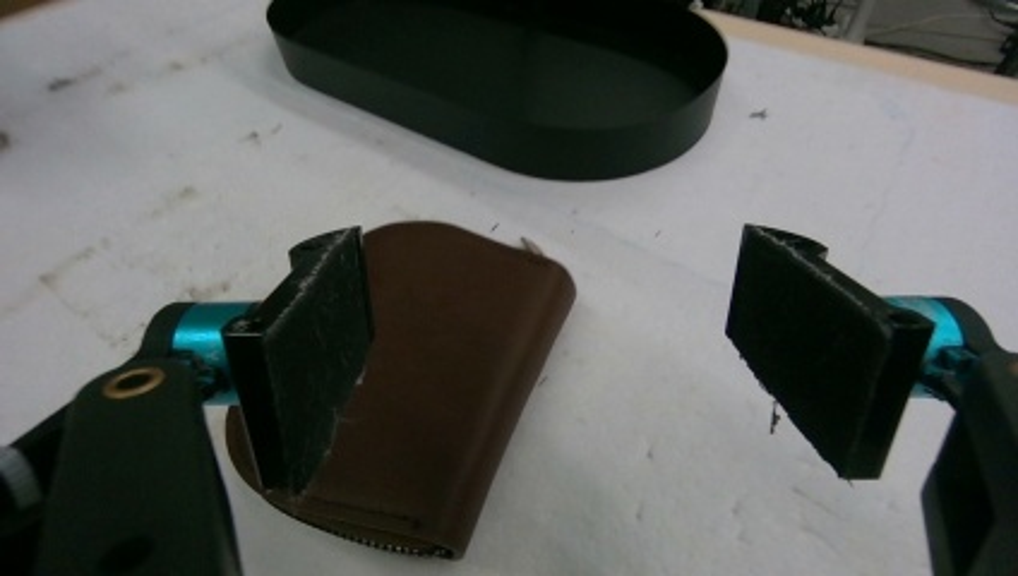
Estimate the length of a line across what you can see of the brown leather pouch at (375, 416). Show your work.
Real span ≈ 10.4 cm
Endpoints: (327, 528), (456, 229)
Span in the image = √((456 − 327)² + (528 − 229)²) = 326 px
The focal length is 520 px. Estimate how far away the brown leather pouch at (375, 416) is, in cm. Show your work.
Distance = focal length × real span / span in the image = 520 × 10.4 / 326 = 16.6 cm
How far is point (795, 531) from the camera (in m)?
0.15
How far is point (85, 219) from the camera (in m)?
0.25
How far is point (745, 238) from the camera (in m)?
0.11
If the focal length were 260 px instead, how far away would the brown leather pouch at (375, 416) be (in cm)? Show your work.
Distance = focal length × real span / span in the image = 260 × 10.4 / 326 = 8.3 cm
